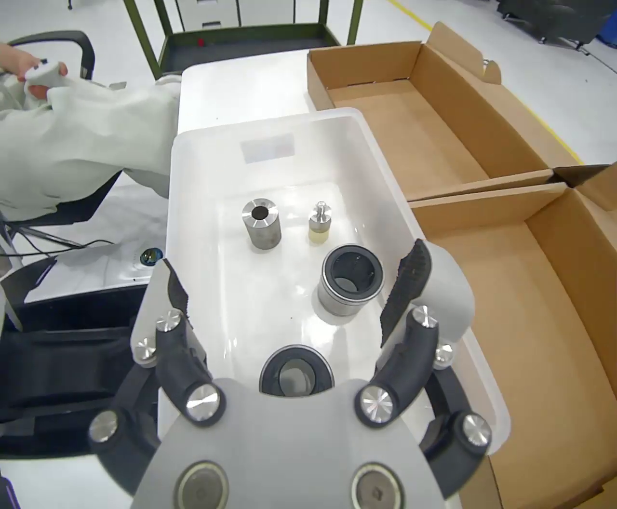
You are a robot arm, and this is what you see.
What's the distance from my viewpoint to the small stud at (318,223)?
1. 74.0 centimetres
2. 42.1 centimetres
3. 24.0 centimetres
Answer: 3.
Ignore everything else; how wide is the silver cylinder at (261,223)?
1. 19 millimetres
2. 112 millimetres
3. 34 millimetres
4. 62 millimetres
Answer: 3.
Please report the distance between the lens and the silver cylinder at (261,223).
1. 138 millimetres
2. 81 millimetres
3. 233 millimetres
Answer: 3.
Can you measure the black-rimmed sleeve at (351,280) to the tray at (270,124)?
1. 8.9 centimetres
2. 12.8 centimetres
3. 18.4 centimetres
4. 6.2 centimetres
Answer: 3.
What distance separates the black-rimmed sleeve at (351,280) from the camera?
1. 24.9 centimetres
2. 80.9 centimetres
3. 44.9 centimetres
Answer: 1.
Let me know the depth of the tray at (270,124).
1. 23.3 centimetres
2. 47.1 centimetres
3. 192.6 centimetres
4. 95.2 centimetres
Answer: 1.
